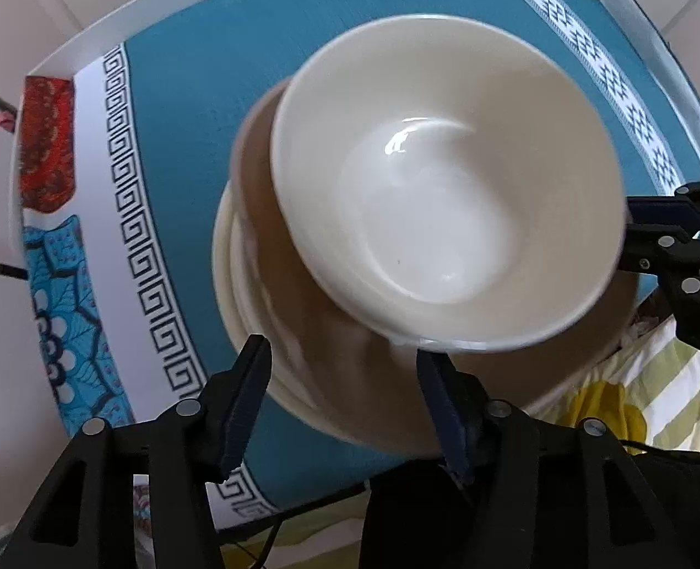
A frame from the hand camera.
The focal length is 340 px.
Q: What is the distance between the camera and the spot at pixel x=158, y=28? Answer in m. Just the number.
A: 0.211
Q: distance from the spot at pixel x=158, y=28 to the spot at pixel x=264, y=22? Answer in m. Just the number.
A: 0.109
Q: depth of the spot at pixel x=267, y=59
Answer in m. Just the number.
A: 0.218
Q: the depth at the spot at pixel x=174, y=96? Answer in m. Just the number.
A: 0.210
